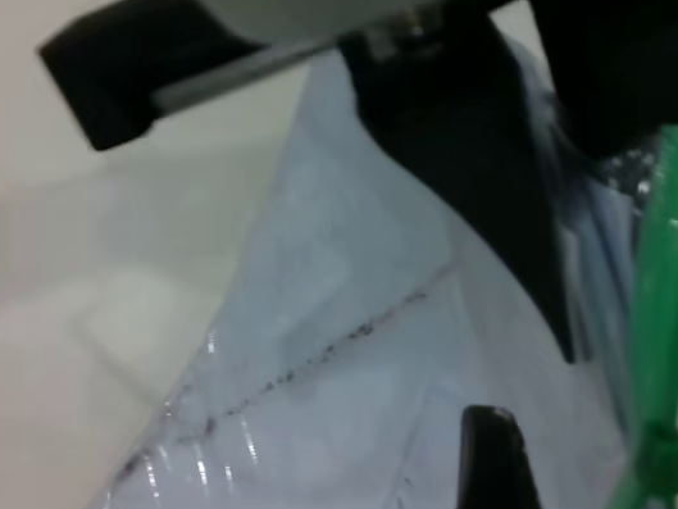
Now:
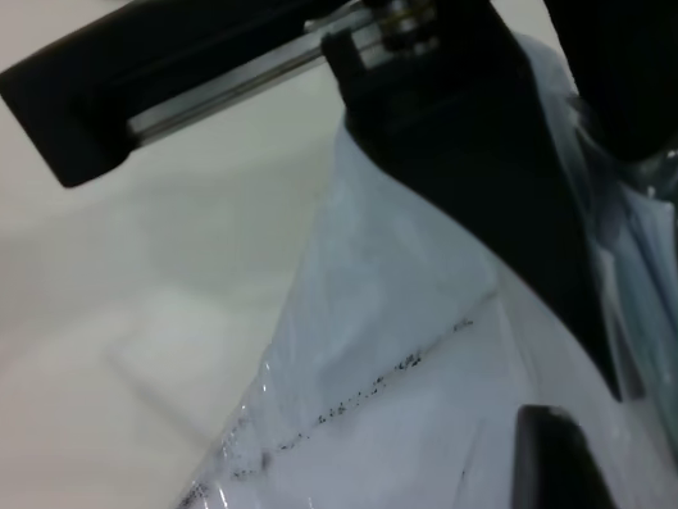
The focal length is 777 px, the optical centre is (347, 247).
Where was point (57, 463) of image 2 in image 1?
[1, 430]
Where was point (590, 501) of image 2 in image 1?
on the gripper
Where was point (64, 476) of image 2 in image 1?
[9, 443]
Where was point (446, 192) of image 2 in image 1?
moved
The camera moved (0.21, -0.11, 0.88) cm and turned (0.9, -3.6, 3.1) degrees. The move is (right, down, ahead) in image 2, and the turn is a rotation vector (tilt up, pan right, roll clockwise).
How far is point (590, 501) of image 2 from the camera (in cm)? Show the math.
In image 1: it moves with the camera, so can't triangulate
Depth ≈ 9.6 cm
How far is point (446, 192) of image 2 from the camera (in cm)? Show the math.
In image 1: it moved, so can't triangulate
Depth ≈ 11.6 cm
